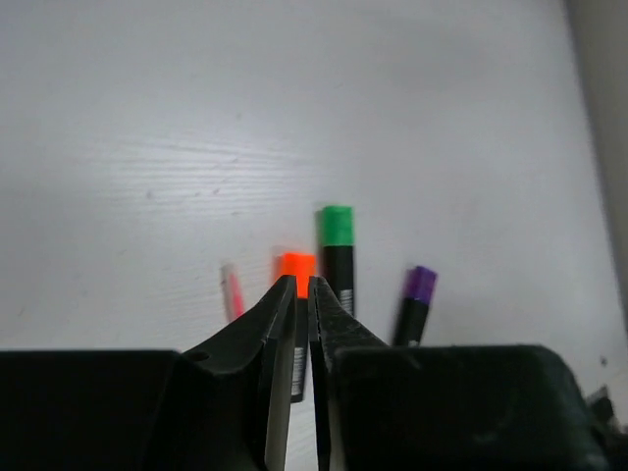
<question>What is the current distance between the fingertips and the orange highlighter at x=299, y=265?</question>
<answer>About 13.2 cm</answer>
